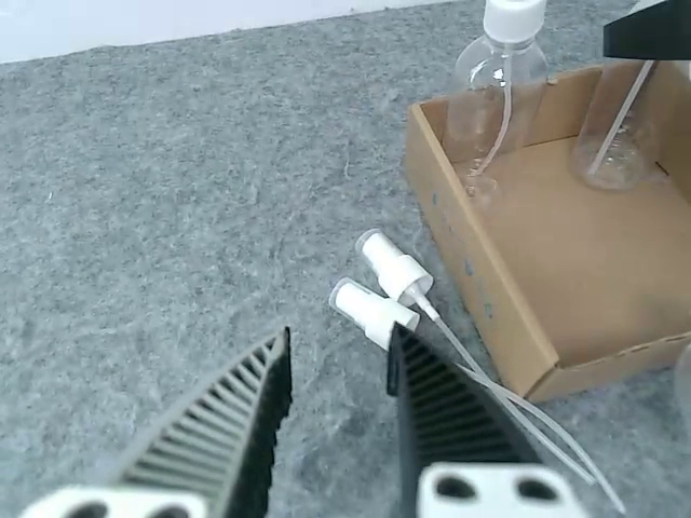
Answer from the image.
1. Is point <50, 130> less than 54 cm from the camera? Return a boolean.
True
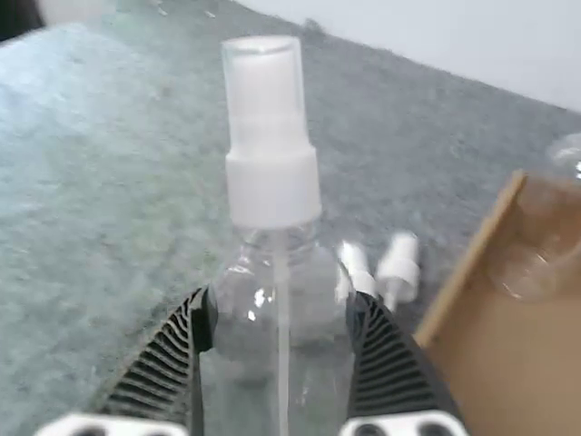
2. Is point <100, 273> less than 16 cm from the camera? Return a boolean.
False
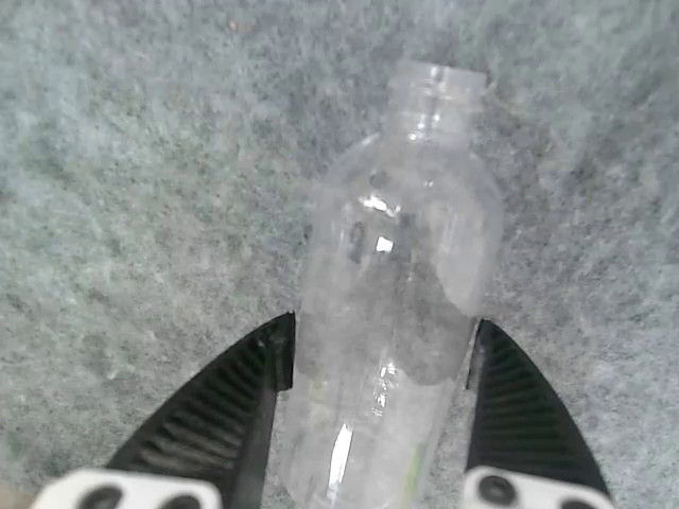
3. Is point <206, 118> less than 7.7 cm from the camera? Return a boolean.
False
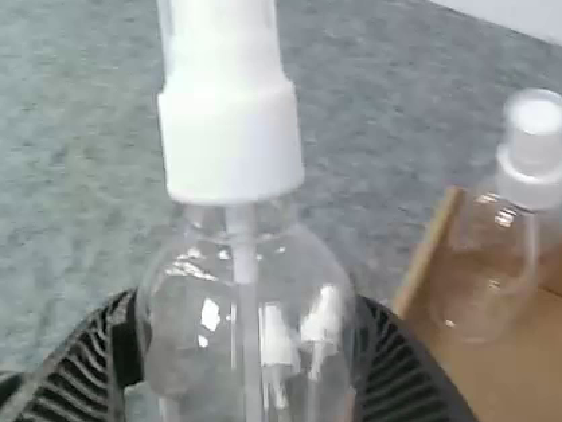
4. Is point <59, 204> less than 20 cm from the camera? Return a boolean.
False
